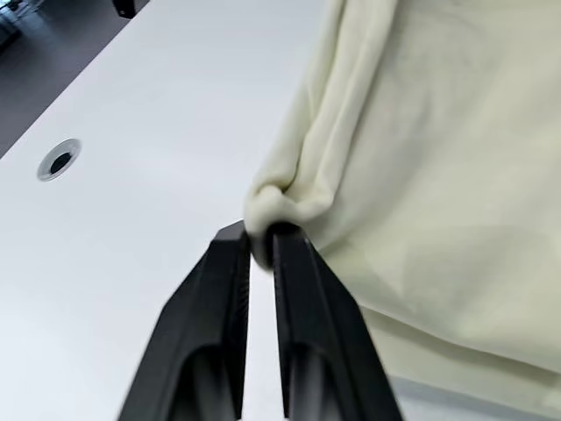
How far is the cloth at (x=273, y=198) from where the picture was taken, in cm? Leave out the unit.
8.6
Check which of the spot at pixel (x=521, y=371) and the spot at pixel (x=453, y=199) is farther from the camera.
spot at pixel (x=453, y=199)
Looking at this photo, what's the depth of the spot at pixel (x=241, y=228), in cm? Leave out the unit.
8.3
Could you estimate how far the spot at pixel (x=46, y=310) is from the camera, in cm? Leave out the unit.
21.0
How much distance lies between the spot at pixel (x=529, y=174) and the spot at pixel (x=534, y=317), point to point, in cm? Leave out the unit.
6.9
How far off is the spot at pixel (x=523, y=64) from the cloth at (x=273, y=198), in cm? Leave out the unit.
20.5
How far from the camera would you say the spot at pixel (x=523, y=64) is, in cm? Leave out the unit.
17.0
